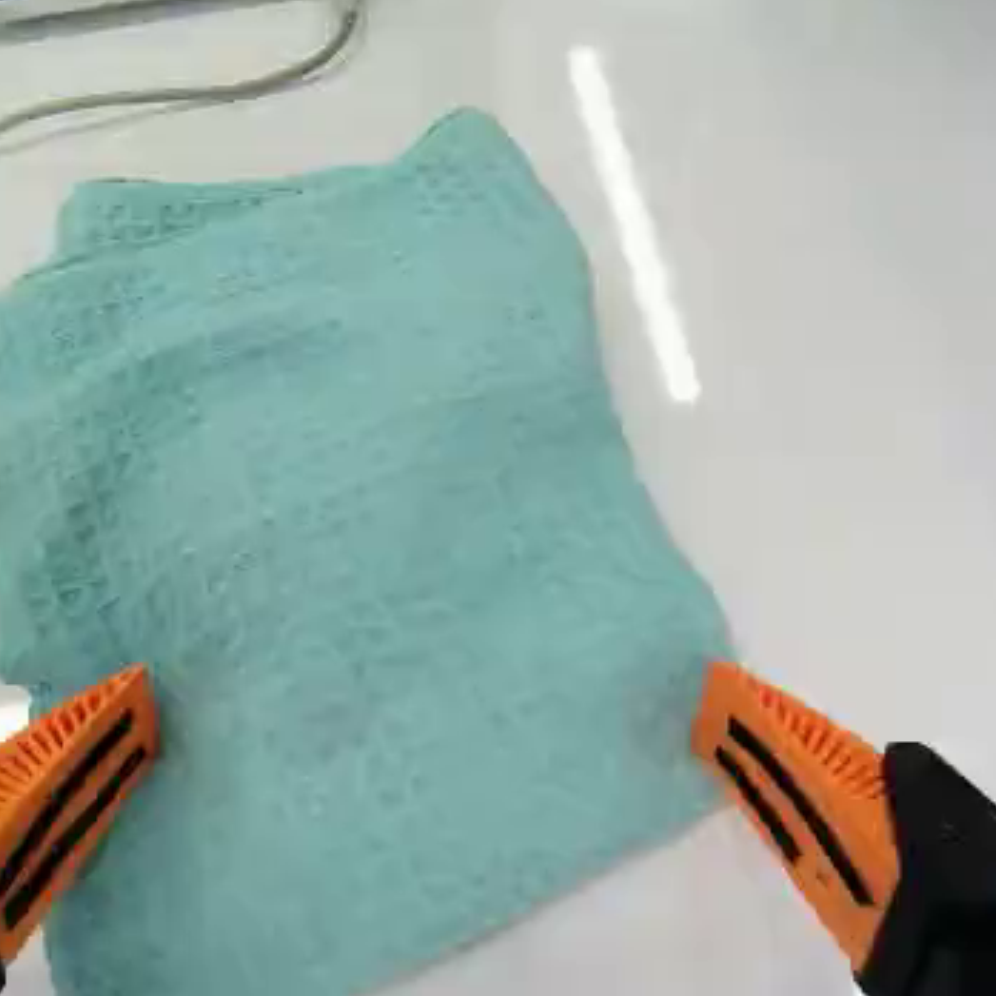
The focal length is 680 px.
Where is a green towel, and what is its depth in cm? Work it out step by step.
Position in the image: (309, 472)
Opposite edges: (268, 184), (420, 966)
Apparent size = √((420 − 268)² + (966 − 184)²) = 797 px
Actual size ≈ 23.5 cm
Depth = focal length × actual size ÷ apparent size = 680 × 23.5 ÷ 797 = 20.1 cm
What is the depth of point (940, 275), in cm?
22.6
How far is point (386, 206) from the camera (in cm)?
22.5
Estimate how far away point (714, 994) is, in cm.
15.3
